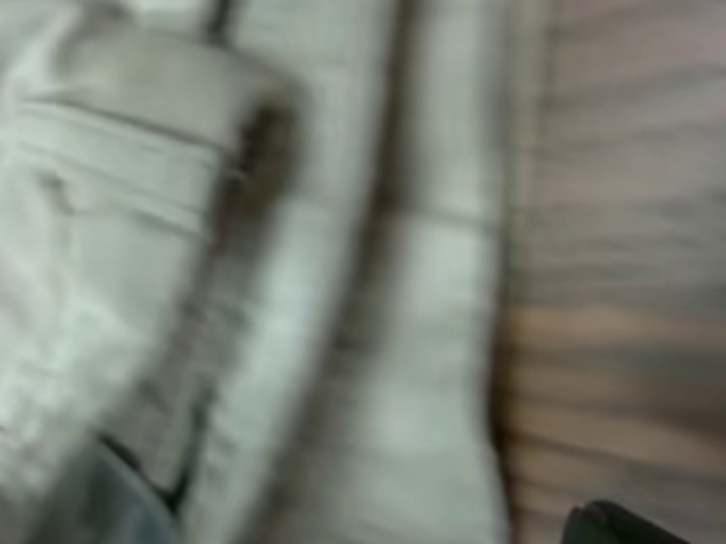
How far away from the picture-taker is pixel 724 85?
0.115 metres

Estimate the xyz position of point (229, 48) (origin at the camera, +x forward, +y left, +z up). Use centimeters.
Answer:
(13.8, 2.4, 4.1)

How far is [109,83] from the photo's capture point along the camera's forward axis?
129 mm

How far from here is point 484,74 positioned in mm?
129

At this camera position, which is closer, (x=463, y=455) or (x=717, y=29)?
(x=717, y=29)

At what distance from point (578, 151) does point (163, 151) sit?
65 mm

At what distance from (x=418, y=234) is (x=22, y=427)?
0.089 metres

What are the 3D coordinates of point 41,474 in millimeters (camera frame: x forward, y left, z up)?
(150, 67, -43)

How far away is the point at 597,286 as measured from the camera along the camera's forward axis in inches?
4.95

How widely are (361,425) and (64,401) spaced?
59 mm

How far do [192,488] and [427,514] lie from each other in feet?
0.155

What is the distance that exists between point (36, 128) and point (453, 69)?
75 millimetres

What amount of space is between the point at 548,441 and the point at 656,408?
0.056 ft

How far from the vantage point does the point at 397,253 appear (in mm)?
141

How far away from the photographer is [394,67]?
0.448 ft

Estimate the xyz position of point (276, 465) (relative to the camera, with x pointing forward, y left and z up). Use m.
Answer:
(0.154, 0.018, -0.039)

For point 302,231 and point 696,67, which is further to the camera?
point 302,231

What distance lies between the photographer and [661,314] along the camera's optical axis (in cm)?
12.2

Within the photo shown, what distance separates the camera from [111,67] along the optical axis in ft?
0.426

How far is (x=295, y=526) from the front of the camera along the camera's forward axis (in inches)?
6.22

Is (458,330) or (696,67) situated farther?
(458,330)
